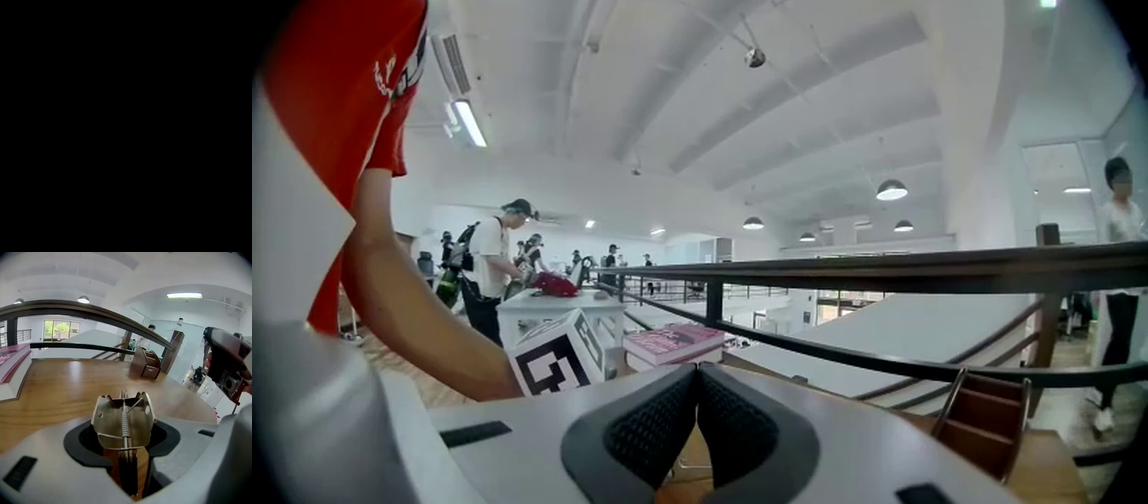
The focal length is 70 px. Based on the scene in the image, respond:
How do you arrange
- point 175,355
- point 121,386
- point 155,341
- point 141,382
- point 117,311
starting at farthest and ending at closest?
point 117,311
point 175,355
point 155,341
point 141,382
point 121,386

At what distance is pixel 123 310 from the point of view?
2.381 meters

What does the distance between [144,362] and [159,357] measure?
2.074ft

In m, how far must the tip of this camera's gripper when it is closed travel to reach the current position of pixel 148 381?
0.251

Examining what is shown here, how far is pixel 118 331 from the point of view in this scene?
108.13 inches

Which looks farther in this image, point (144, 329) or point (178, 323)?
point (178, 323)

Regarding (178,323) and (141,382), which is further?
(178,323)

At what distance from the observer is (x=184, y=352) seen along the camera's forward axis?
2325mm

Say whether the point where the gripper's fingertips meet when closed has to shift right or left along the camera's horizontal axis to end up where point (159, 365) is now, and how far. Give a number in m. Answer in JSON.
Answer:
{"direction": "right", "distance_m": 0.167}

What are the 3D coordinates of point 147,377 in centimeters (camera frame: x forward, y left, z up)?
(36.8, -10.8, 0.4)

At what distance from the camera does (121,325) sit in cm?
41.8

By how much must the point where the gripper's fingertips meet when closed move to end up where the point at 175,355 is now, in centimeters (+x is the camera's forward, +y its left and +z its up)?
(91.7, -77.7, 40.1)

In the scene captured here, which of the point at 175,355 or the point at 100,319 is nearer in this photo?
the point at 100,319

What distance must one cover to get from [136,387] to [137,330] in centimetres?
44.6

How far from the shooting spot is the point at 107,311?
0.320 meters

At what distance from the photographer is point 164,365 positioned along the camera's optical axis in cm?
109.6

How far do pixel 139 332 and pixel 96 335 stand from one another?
1.461 m

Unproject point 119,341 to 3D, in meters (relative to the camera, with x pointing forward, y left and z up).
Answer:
(1.957, 0.181, 1.037)

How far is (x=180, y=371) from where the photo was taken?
2.519m

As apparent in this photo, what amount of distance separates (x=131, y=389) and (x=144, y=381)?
10.9cm

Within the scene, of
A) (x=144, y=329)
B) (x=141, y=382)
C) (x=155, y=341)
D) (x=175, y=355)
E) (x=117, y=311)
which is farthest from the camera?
(x=117, y=311)

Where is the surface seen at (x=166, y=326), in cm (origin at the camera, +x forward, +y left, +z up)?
(271.7, -181.1, 226.2)

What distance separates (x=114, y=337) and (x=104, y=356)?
0.572 metres

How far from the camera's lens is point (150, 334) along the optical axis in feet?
1.812

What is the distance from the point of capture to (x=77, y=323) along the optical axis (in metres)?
4.796

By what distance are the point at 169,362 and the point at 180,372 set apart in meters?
2.018
